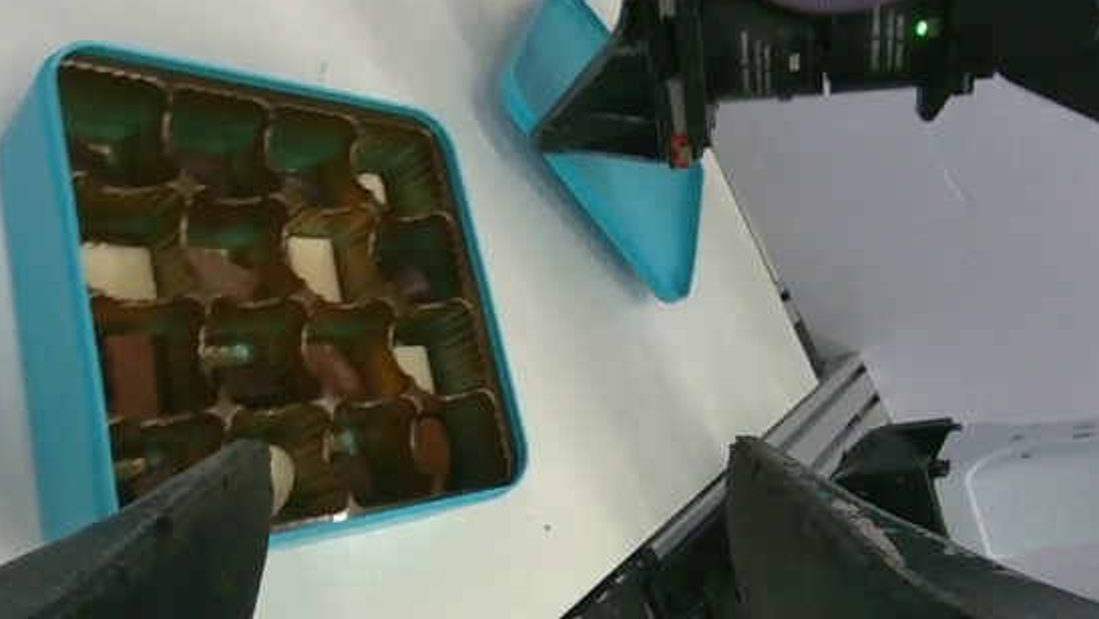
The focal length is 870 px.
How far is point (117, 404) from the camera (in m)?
0.30
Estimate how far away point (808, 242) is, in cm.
79.1
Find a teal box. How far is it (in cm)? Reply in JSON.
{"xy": [254, 304], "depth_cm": 33.1}
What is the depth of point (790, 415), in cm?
67.3
